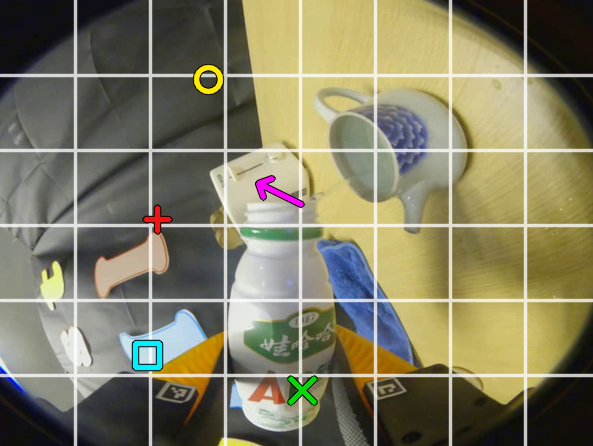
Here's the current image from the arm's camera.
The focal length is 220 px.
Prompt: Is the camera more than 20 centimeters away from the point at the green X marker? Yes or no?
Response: No.

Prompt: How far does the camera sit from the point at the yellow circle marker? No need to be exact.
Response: 55 centimeters.

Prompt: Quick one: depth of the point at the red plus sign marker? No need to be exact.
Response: 58 centimeters.

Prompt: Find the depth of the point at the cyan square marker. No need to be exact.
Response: 38 centimeters.

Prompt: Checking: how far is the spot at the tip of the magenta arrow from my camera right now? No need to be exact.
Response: 36 centimeters.

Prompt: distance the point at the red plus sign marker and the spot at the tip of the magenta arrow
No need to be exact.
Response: 43 centimeters.

